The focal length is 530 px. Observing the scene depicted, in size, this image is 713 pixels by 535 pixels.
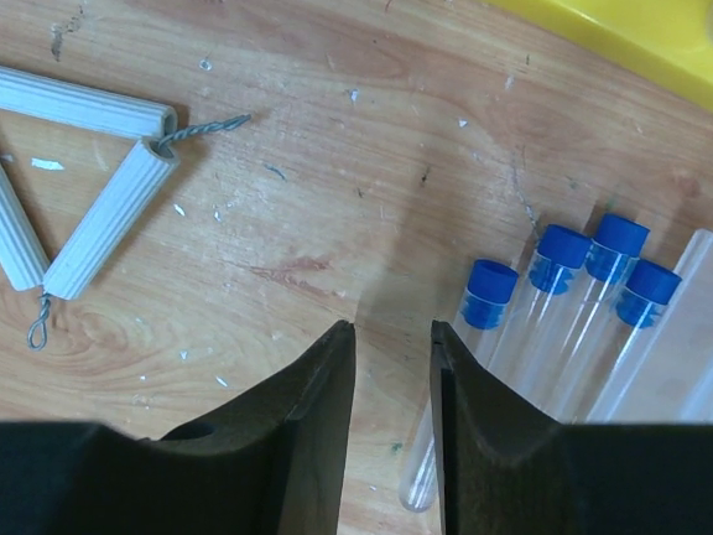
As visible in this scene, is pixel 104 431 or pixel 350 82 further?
pixel 350 82

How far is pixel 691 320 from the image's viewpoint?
14.2 centimetres

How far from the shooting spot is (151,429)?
7.06 inches

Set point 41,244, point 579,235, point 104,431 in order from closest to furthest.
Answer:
1. point 104,431
2. point 579,235
3. point 41,244

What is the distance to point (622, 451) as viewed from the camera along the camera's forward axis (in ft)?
0.104

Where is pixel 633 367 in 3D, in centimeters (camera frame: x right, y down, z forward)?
(8.2, 3.0, 15.0)

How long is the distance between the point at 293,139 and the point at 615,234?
0.294ft

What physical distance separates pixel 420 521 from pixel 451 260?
9.3 centimetres

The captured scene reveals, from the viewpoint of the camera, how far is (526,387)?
0.157 metres

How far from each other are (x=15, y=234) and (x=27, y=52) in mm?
48

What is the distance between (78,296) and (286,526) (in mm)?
121

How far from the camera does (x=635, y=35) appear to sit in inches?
4.53

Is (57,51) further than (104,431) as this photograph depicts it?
Yes

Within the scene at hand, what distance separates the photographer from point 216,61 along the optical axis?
14.2cm

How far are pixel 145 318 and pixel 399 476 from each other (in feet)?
0.308

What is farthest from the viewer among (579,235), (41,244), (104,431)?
(41,244)

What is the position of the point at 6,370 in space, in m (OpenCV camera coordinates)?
(-0.109, 0.032, 0.179)

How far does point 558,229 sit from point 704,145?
0.045 meters

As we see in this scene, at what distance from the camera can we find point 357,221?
0.494 ft

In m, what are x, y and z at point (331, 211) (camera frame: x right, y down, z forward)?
(-0.007, -0.016, 0.151)

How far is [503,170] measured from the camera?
0.463 ft

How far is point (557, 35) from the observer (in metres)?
0.129

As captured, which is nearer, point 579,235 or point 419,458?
point 579,235
